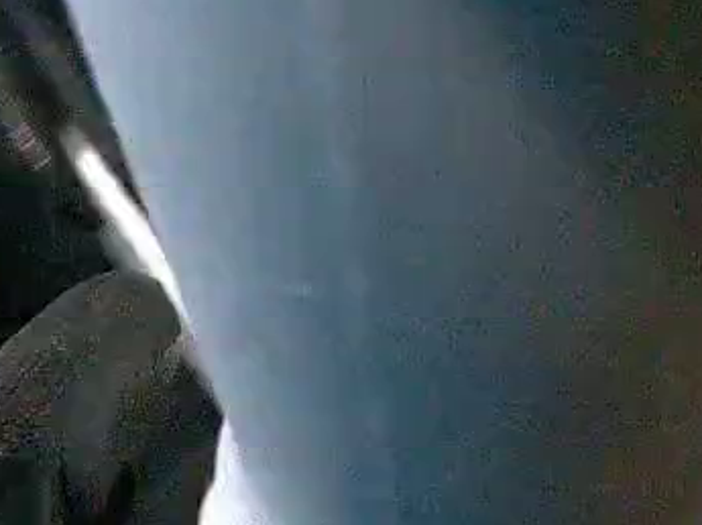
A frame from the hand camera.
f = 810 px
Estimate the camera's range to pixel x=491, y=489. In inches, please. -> 2 in.
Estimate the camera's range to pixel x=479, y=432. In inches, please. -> 2 in.
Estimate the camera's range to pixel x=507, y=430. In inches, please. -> 2 in.
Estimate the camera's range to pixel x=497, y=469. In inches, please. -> 2 in.
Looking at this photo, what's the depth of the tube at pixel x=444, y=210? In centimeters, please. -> 4 cm.
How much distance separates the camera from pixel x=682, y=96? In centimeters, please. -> 4 cm.
